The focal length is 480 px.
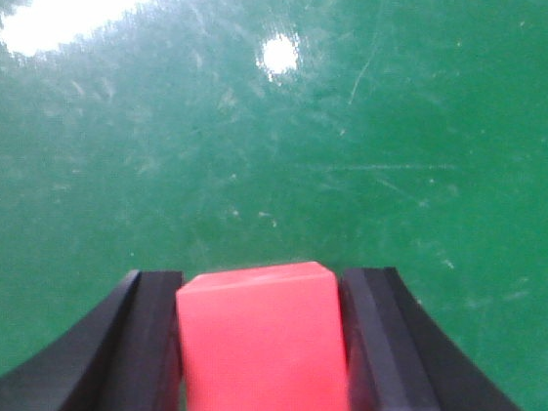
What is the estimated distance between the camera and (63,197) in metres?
0.145

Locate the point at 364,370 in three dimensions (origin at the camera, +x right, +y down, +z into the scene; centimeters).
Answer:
(1.6, 3.0, 8.9)

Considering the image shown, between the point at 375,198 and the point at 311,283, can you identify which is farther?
the point at 375,198

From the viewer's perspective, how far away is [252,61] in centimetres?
14.9

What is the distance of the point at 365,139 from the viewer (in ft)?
0.490

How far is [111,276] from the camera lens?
0.144 m

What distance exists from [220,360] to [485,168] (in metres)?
0.099

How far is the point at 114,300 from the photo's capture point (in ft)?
0.333

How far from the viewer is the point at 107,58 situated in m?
0.148

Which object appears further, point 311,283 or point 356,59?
point 356,59

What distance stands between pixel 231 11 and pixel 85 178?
0.227 feet

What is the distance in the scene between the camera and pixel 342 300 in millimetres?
109

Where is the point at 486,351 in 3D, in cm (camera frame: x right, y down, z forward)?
(6.2, 4.3, 14.5)

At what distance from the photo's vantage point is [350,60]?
0.151 meters

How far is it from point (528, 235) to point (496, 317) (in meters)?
0.026

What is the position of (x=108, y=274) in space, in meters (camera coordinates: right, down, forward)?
(-0.049, 0.021, 0.144)

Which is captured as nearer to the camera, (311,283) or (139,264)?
(311,283)

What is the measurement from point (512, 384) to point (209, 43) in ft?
0.447

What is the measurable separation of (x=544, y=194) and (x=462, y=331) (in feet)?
0.159

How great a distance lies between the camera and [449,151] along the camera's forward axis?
0.491 feet
